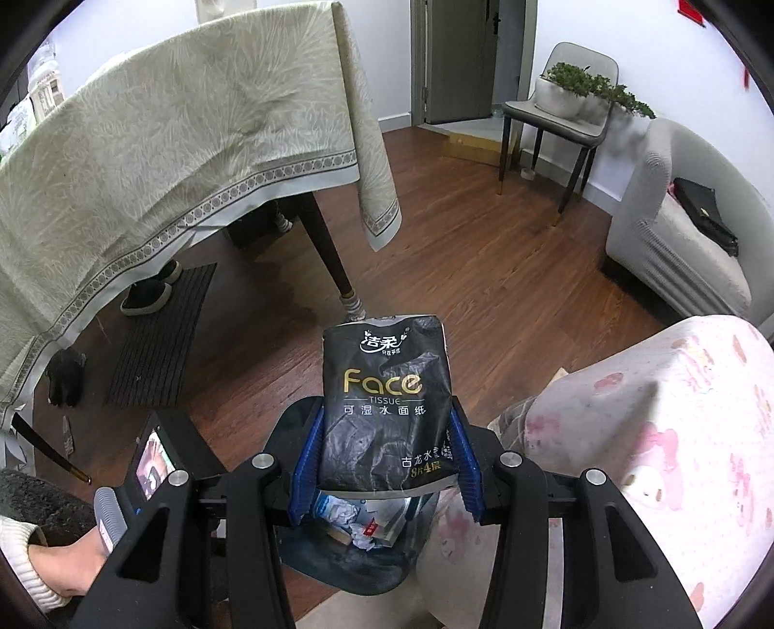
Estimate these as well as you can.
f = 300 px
Compared to the black packet seen at 385,370, is the beige cloth seen at 245,110 more to the left or to the right in this photo? Answer: left
How does the black packet seen at 385,370 compare with the beige cloth seen at 245,110 in distance from the camera? Answer farther or closer. Answer: closer
With the gripper fingers opening to 2cm, is the black packet seen at 385,370 too wide to fit between them? Answer: yes
Which way in the image, up or down, should the robot move the beige cloth seen at 245,110 to put it at the black packet seen at 385,370? Answer: down
